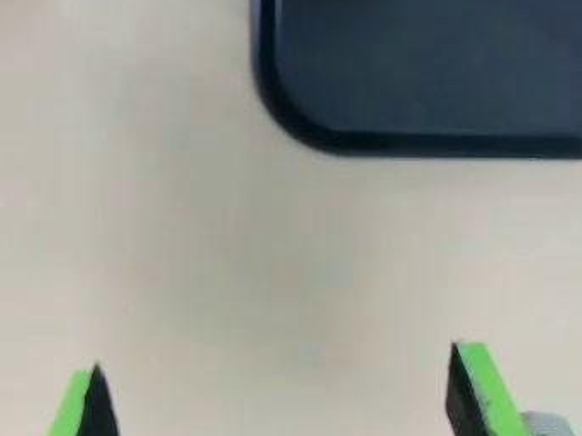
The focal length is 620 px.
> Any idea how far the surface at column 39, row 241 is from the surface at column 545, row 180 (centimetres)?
About 33 centimetres apart.
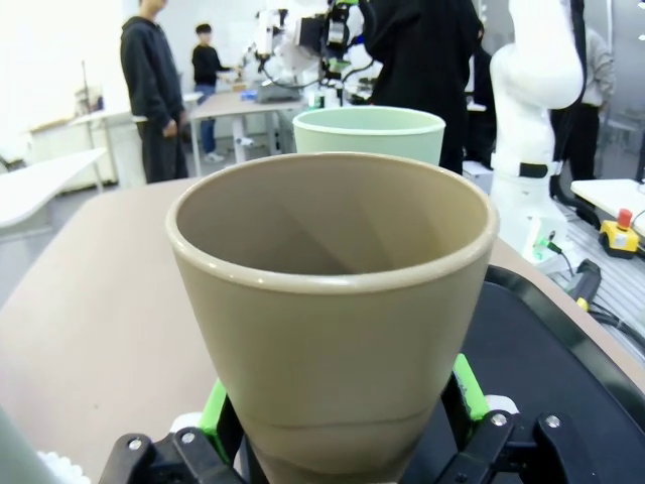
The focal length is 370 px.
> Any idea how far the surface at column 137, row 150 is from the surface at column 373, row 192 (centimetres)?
About 355 centimetres apart.
